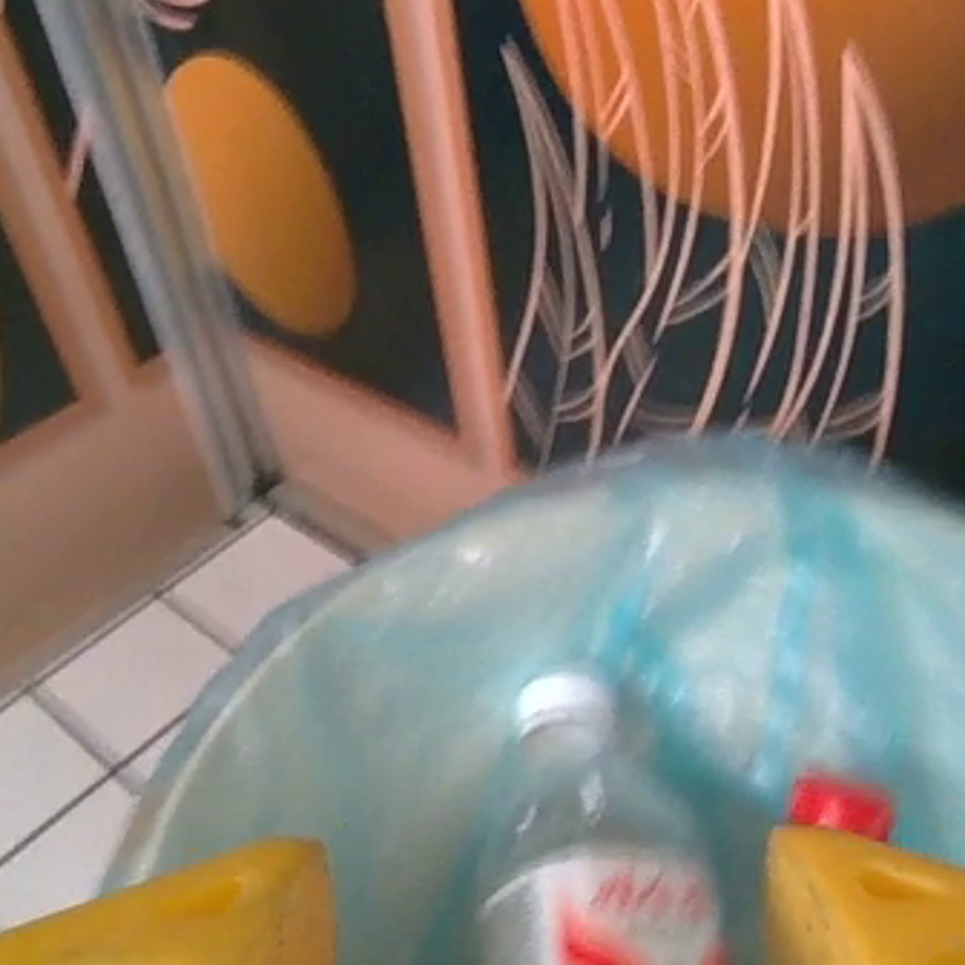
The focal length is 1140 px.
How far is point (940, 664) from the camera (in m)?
0.335
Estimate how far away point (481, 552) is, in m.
0.328
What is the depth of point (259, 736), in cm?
29.5
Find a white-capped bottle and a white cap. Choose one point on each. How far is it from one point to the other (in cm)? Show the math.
White-capped bottle: pixel (598, 937), depth ≈ 29.3 cm
White cap: pixel (567, 693), depth ≈ 35.4 cm
Offset in the image plane ≈ 5.2 cm
Depth offset = 35.4 − 29.3 = 6.1 cm
Total distance = √(offset in the image plane² + depth offset²) = √(5.2² + 6.1²) = 8.0 cm
